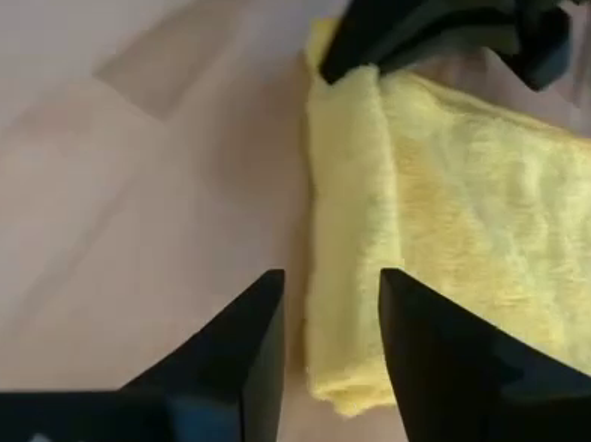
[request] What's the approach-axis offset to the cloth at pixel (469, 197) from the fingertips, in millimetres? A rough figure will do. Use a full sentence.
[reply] Projected onto the approach axis, the distance from the fingertips to the cloth at pixel (469, 197) comes to 97mm.
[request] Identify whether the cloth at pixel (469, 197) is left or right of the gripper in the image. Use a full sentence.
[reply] Horizontally, the cloth at pixel (469, 197) is offset from the gripper to the right.
